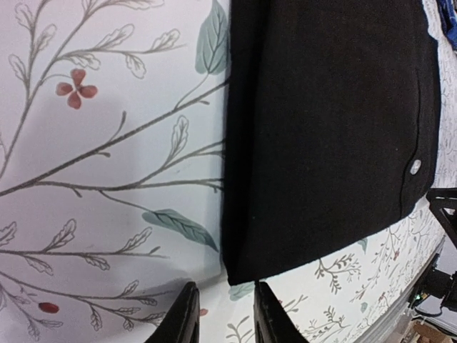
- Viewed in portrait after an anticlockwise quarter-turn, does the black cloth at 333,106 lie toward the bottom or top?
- top
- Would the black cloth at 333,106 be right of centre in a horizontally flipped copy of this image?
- no
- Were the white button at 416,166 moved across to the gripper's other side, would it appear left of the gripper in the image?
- yes
